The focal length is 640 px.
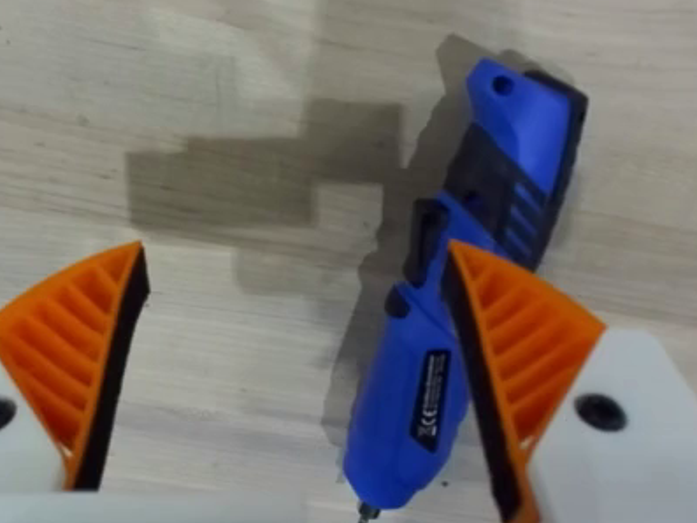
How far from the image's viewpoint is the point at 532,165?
23.2 cm

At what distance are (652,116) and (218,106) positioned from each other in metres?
0.175

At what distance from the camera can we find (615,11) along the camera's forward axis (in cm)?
25.3

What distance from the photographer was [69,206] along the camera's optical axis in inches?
10.40

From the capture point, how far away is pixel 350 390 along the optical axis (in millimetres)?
320

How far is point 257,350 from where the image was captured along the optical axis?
0.305m

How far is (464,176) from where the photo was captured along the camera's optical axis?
0.244 metres

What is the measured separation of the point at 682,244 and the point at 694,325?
0.147ft

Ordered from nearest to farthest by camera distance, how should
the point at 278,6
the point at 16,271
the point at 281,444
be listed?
the point at 278,6 → the point at 16,271 → the point at 281,444

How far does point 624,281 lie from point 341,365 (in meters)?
0.135

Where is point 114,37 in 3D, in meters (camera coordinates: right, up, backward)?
(-0.090, 0.086, -0.237)

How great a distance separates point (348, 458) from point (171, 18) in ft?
0.674

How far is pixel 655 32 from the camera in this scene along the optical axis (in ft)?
0.848

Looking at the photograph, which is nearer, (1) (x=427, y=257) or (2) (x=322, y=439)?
(1) (x=427, y=257)

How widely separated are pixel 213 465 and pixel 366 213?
0.527 feet

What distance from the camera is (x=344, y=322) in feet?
0.993

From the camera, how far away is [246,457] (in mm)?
334

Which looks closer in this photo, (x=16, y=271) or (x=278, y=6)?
(x=278, y=6)

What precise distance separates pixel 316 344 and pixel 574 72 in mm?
161

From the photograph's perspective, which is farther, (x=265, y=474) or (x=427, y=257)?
(x=265, y=474)

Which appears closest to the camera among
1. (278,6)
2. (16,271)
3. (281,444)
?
(278,6)

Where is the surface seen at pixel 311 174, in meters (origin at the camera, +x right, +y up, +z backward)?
(-0.016, 0.037, -0.269)

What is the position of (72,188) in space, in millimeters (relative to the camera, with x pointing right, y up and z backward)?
(-117, 31, -261)
